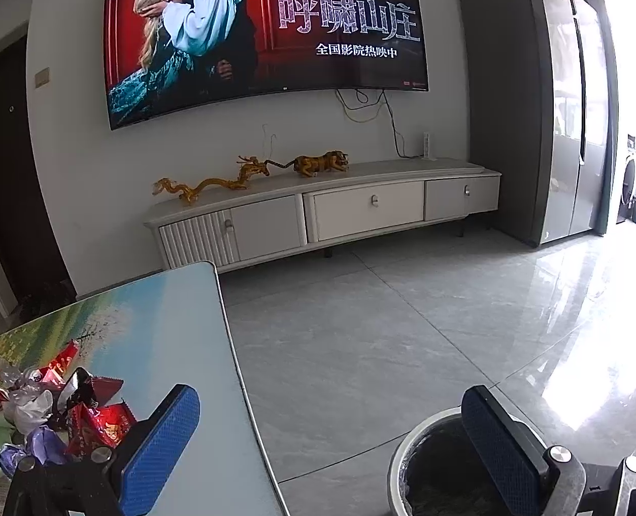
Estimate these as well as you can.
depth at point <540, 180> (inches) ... 51.8
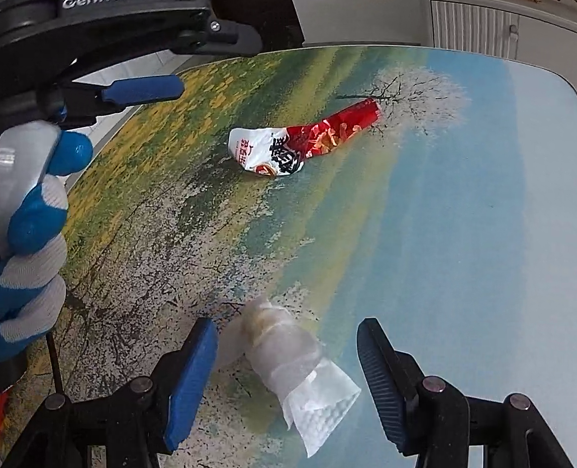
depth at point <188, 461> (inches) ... 4.8
